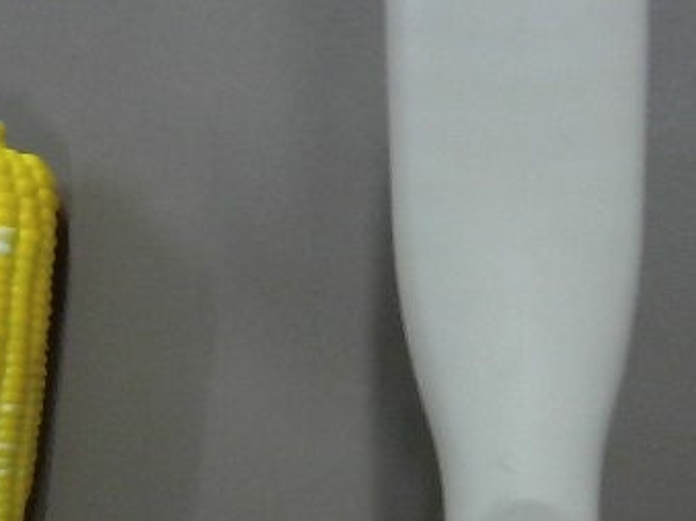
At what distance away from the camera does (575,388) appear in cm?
15.9

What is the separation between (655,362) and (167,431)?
0.15 meters

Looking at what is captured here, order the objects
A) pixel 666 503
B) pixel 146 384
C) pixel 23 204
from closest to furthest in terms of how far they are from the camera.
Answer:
pixel 666 503
pixel 23 204
pixel 146 384

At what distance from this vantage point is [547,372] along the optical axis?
15.8 cm

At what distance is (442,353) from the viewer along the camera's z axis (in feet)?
0.54

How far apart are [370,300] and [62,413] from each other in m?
0.11

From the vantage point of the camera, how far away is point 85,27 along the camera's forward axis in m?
0.32

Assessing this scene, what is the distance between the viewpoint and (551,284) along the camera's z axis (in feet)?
0.52

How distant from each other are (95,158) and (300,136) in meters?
0.07

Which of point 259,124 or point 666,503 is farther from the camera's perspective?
point 259,124

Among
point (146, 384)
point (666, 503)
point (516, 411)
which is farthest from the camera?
point (146, 384)

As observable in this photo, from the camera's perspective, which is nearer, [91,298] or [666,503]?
[666,503]

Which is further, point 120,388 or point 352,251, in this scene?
point 120,388

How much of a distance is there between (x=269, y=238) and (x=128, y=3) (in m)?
0.09

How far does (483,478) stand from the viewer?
0.520 feet

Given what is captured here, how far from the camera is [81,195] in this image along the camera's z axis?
1.031 feet

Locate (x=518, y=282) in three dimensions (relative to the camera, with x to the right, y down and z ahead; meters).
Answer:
(0.029, 0.004, 0.159)

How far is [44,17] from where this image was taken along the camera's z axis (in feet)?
1.05

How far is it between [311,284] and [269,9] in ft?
0.28

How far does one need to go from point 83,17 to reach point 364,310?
0.13 meters

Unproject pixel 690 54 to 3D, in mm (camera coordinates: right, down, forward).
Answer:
(95, -57, 261)

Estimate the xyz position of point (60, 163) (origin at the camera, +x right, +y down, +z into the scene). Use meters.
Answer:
(-0.091, -0.031, 0.317)

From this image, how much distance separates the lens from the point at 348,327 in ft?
0.94
